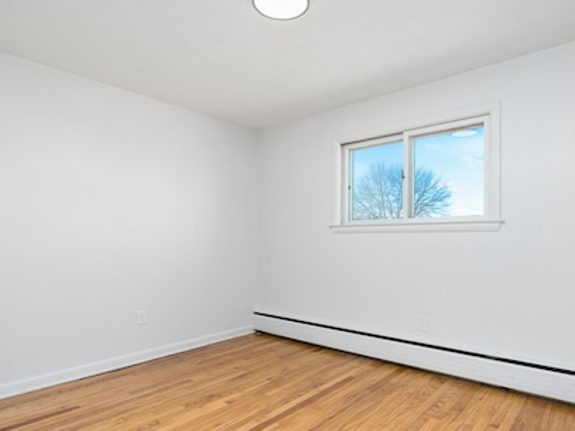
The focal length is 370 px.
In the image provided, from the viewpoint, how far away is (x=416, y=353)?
307 centimetres

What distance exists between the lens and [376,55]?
2.75m

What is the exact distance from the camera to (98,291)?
323 centimetres

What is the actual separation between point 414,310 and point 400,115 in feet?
5.72

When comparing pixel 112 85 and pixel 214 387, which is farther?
pixel 112 85

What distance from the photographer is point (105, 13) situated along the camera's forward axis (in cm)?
231

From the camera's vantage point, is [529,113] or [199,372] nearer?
[529,113]

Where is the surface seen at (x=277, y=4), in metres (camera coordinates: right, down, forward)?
(-0.05, -1.16, 2.11)

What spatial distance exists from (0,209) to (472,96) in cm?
363

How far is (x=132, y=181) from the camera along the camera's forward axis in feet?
11.5

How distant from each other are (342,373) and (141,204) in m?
2.36

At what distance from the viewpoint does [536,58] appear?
262cm

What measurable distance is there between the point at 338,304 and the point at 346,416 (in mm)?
1512

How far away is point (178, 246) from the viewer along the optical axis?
385 cm

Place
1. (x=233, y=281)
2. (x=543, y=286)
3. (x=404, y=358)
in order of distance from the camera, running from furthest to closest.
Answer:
(x=233, y=281) > (x=404, y=358) > (x=543, y=286)

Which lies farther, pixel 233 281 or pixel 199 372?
pixel 233 281

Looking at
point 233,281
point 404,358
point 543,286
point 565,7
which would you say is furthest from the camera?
point 233,281

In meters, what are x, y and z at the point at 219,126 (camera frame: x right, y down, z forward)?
(-0.75, -0.99, 4.29)

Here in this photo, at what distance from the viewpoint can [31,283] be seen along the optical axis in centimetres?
288

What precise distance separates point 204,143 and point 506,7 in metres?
2.97

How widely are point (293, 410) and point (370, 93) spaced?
8.98 feet

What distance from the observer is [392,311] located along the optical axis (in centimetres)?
333

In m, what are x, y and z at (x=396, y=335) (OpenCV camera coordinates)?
(0.98, 1.08, 3.27)
